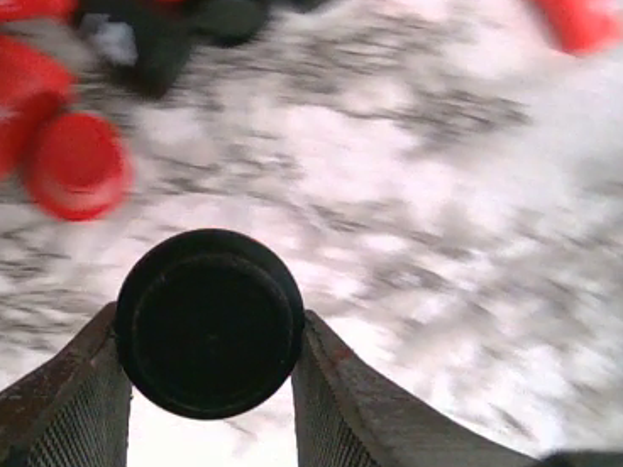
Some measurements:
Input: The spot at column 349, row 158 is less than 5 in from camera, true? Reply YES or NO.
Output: NO.
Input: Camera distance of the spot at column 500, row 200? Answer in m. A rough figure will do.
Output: 0.31 m.
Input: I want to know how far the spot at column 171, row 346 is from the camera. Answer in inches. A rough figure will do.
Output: 5 in.
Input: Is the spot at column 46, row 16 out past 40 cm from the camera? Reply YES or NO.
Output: NO.
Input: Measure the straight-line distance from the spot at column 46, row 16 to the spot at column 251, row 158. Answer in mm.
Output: 92 mm.
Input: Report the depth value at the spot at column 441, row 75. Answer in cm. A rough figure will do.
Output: 30 cm.
